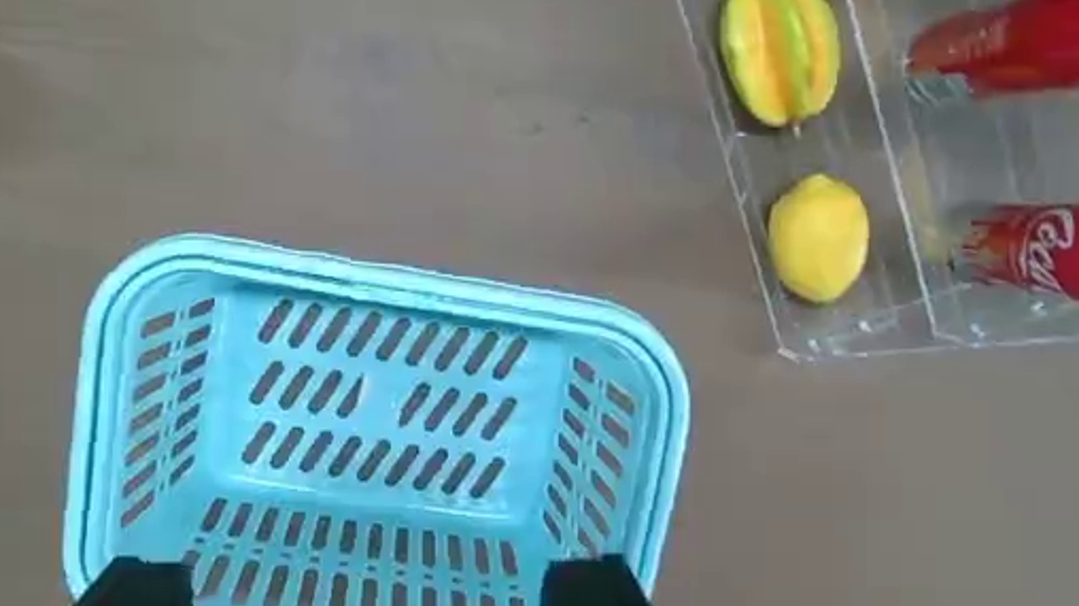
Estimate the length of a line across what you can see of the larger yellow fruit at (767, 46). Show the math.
Physical span ≈ 7.1 cm
Edges: (725, 61), (835, 24)
Span in pixels = sqrt((835 - 725)^2 + (61 - 24)^2) = 116 px
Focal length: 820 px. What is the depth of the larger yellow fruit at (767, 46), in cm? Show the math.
Distance from the camera = focal length * physical span / span in pixels = 820 * 7.1 / 116 = 50.2 cm
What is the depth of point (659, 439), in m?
0.438
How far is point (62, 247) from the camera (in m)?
0.594
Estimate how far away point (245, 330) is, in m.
0.602
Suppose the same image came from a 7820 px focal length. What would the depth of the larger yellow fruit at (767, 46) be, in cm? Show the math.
Distance from the camera = focal length * physical span / span in pixels = 7820 * 7.1 / 116 = 478.6 cm
